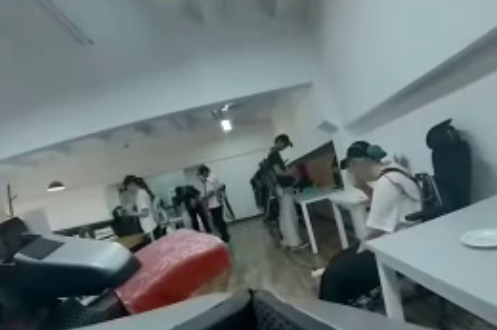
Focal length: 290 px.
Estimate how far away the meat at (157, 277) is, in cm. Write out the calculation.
True size: about 5.9 cm
Edges: (118, 297), (223, 244)
Apparent size = sqrt((223 - 118)^2 + (297 - 244)^2) = 118 px
Distance = focal length * true size / apparent size = 290 * 5.9 / 118 = 14.5 cm
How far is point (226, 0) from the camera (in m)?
3.208
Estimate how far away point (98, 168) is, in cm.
490.2
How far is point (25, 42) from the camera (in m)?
2.959
